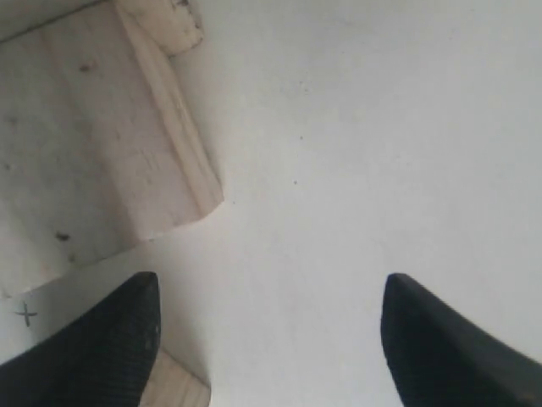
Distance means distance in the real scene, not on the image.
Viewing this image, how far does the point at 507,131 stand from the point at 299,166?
85mm

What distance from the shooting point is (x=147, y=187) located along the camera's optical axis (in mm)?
110

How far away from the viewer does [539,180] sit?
0.173 metres

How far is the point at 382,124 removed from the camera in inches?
6.72

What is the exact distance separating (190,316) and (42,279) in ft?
0.255

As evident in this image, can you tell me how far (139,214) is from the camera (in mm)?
110

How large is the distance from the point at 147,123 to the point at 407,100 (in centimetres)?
10.8

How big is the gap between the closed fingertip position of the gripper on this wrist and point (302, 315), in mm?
64

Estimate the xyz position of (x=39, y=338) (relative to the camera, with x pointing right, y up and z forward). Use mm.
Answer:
(-98, -64, 179)

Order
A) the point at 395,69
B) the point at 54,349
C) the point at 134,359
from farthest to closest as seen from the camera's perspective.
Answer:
the point at 395,69 > the point at 134,359 > the point at 54,349

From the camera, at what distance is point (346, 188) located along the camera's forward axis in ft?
0.568

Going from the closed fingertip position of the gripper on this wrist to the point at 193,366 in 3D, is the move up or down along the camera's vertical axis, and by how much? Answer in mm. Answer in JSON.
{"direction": "down", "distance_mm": 45}

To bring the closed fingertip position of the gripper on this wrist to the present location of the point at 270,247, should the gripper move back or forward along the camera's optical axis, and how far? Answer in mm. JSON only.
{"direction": "forward", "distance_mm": 56}

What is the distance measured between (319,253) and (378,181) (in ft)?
0.127

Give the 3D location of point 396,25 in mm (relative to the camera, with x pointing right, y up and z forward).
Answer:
(50, 64, 167)

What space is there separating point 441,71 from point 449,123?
2.1cm

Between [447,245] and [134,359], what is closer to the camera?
[134,359]

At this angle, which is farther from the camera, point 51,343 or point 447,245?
point 447,245

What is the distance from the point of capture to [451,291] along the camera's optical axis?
0.177 metres

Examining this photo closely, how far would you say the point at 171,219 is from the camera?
11.0cm

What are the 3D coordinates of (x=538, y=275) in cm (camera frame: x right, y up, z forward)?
(11.2, -3.7, 17.7)

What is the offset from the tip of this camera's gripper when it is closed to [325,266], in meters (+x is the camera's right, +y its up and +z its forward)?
(0.024, -0.001, 0.056)

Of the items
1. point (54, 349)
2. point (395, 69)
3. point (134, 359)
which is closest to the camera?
point (54, 349)

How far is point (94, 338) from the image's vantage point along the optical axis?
0.268 ft

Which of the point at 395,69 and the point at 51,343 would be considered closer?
the point at 51,343

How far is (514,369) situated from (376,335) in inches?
4.38

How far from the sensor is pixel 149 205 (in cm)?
11.0
